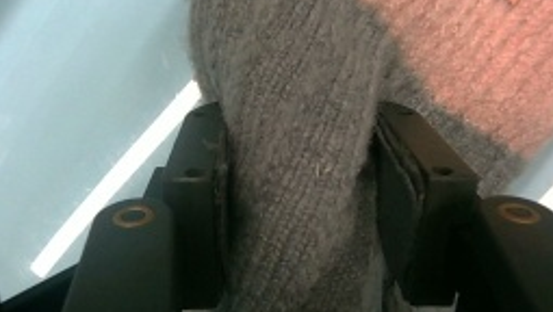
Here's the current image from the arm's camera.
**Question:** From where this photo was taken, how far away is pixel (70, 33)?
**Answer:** 14.4 centimetres

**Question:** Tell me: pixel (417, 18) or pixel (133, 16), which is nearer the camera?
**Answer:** pixel (417, 18)

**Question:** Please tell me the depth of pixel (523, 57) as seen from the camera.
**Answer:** 10.4 centimetres

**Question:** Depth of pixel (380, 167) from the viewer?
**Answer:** 9.4 centimetres

